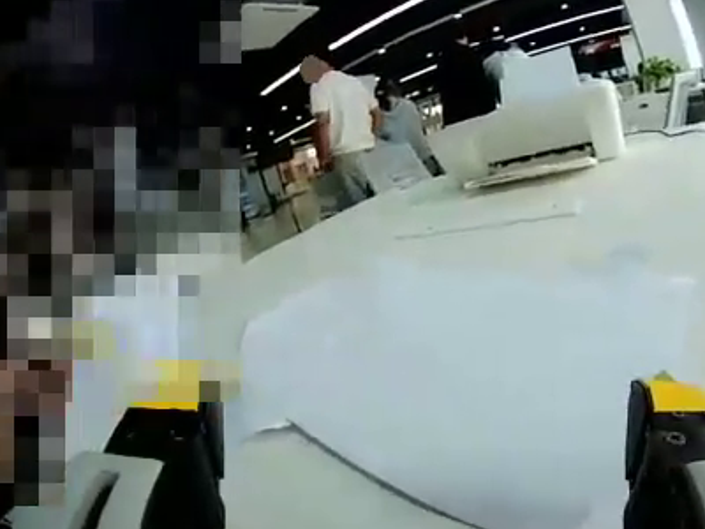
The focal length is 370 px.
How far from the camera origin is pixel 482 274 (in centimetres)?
33.7

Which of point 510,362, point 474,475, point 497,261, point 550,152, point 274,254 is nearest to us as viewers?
point 474,475

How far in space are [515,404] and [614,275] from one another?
0.471 feet

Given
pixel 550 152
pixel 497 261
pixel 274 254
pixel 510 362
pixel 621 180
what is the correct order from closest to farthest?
pixel 510 362
pixel 497 261
pixel 621 180
pixel 550 152
pixel 274 254

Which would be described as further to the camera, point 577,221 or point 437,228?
point 437,228

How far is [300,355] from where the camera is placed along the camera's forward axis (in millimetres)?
319

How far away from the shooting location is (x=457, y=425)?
17.4 centimetres

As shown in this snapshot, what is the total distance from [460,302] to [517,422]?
0.154 meters

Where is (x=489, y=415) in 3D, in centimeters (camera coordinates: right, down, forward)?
(6.6, 7.9, 17.0)

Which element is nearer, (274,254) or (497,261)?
(497,261)

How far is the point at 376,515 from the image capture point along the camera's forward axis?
0.452ft

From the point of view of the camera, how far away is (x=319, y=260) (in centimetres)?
63.7

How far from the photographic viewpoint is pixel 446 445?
164 mm

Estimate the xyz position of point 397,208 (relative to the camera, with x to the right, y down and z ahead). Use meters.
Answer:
(0.103, -0.127, 0.843)

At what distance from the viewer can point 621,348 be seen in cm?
16.3

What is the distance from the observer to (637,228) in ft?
0.909

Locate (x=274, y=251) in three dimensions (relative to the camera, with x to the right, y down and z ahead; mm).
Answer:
(-192, -29, 893)

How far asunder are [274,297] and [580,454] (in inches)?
17.63

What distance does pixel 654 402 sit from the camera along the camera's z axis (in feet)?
0.207

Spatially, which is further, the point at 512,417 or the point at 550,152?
the point at 550,152

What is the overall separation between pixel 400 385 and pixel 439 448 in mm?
66

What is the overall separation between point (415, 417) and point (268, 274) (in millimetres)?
518

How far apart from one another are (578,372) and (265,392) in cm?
22.2
